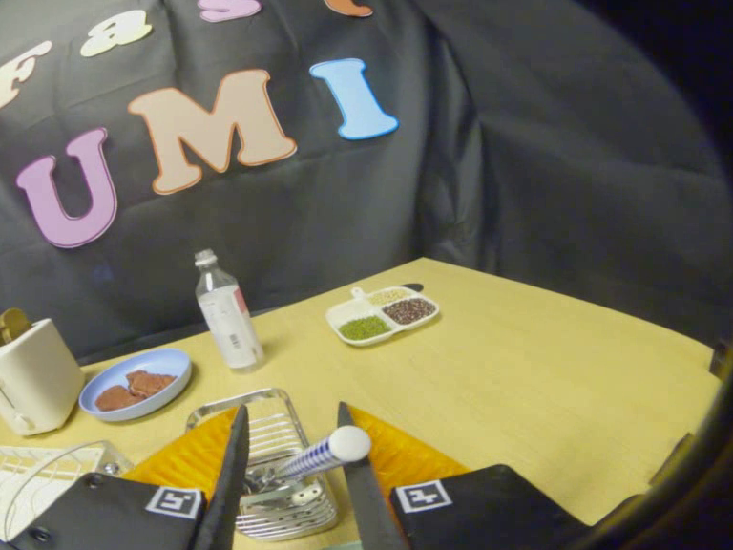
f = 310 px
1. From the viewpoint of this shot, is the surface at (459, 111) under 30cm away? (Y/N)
N.
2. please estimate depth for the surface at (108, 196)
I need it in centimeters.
52.7
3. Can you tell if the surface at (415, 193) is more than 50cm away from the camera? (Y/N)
Y.
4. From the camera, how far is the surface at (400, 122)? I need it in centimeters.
73.8
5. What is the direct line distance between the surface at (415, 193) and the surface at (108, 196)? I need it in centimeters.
75.6
